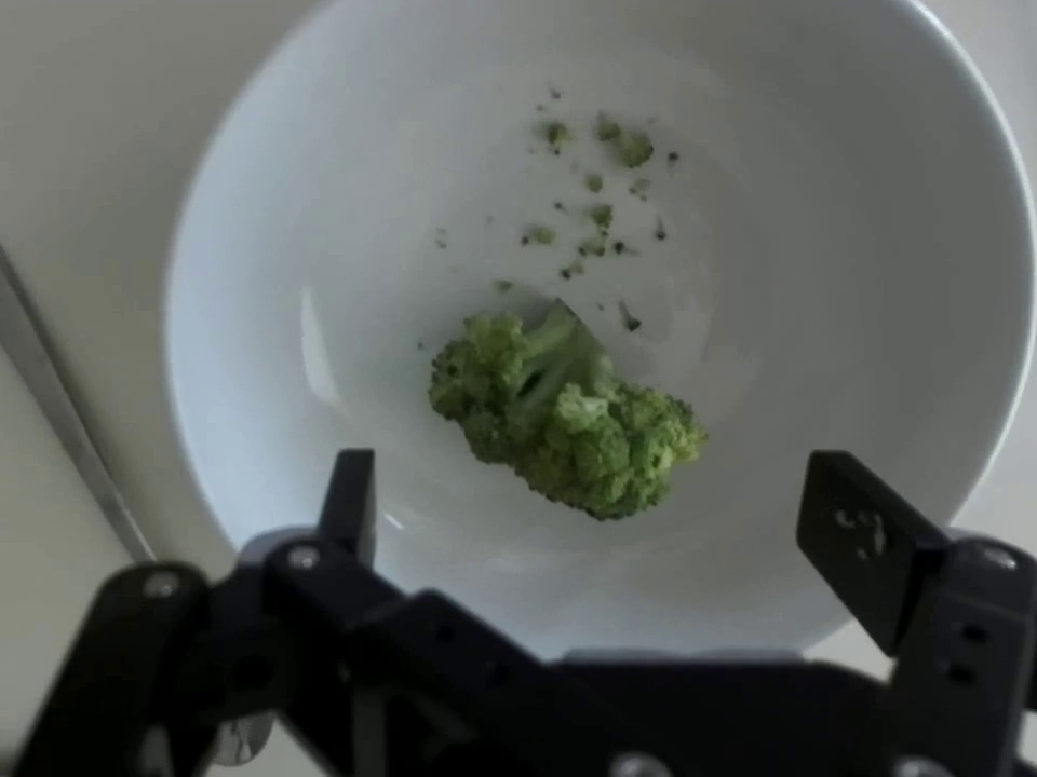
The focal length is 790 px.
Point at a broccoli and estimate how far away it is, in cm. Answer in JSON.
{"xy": [606, 442], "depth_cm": 18.2}
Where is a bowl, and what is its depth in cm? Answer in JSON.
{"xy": [907, 271], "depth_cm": 17.9}
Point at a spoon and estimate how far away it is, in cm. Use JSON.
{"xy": [27, 348], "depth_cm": 22.0}
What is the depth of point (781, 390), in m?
0.213
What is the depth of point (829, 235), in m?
0.188
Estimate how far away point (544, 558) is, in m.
0.236
